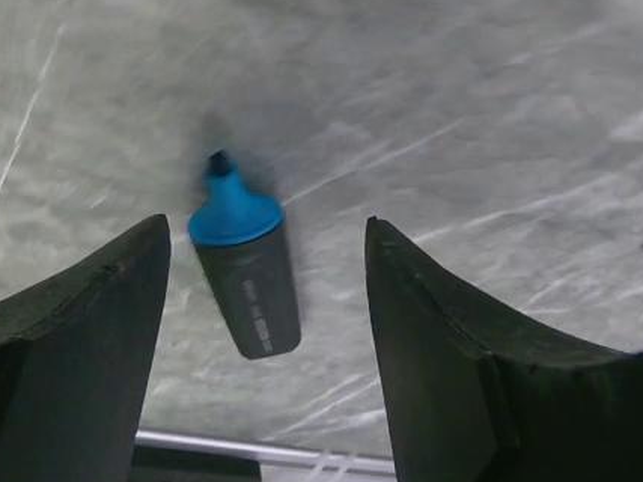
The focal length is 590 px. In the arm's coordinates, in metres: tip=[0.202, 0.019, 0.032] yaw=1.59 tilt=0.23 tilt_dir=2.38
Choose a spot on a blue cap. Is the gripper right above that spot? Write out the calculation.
Blue cap: pixel (235, 216)
Where the gripper would land: (253, 166)
Offset right in the picture: about -0.006 m
Offset up in the picture: about -0.006 m
Picture right, in the arm's axes = (cos(yaw), sin(yaw)) = (cos(1.59), sin(1.59)) = (-0.019, 1.000)
Picture up, in the arm's axes = (-sin(yaw), cos(yaw)) = (-1.000, -0.019)
Move = offset right * picture right + offset up * picture up = -0.006 * (-0.019, 1.000) + (-0.006) * (-1.000, -0.019) = (0.006, -0.006) m
New position = tip + move = (0.202, 0.019) + (0.006, -0.006) = (0.208, 0.013) m
Length of the move = sqrt(0.006^2 + (-0.006)^2) = 0.008 m
Lined up (within 0.02 m)? 0.008 < 0.02, so yes
